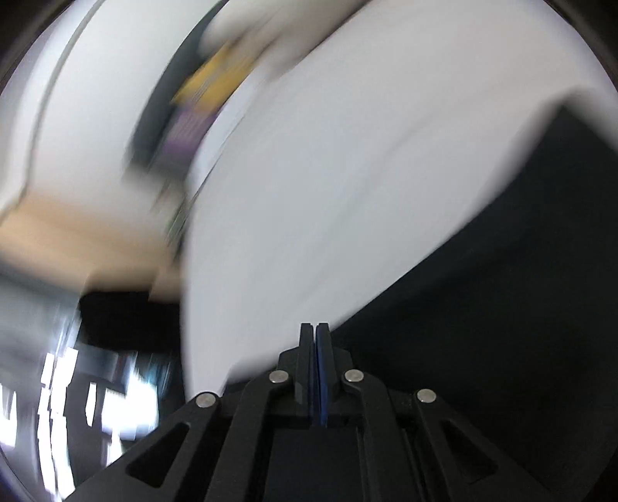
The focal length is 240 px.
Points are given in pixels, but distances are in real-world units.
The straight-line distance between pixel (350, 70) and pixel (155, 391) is 185.7cm.
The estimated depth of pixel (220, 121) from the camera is 108.7cm.
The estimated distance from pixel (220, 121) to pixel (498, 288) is 140.3cm.
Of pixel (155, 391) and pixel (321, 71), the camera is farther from pixel (155, 391).
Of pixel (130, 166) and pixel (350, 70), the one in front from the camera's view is pixel (350, 70).
